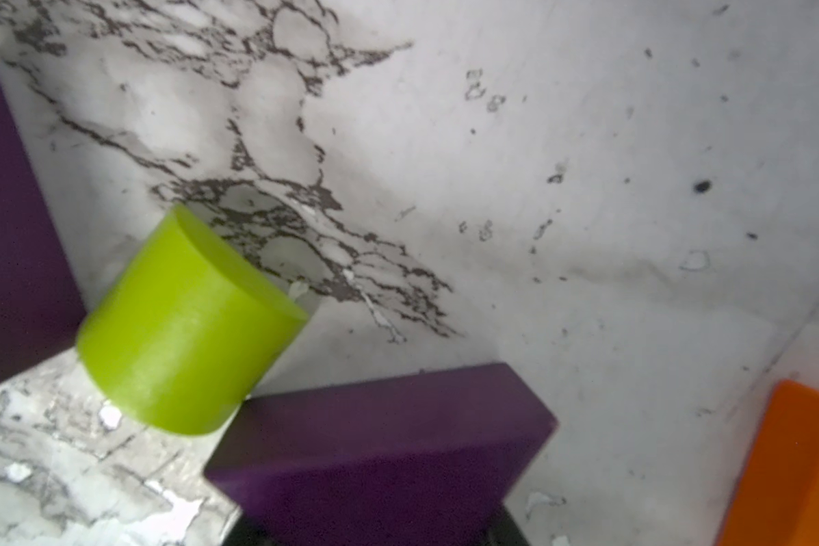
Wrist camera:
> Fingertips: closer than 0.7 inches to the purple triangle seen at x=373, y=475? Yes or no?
no
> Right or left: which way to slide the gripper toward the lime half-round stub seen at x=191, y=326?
I'm going with left.
